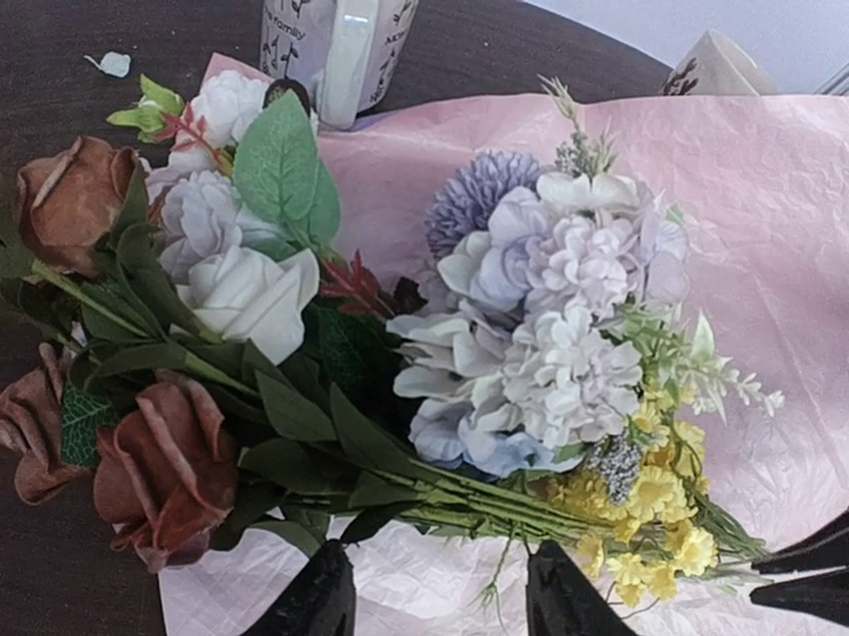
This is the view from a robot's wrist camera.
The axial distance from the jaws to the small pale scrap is twenty centimetres.
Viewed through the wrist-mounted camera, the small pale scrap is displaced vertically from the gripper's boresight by sixteen centimetres up.
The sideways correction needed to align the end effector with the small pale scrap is twenty-two centimetres left.
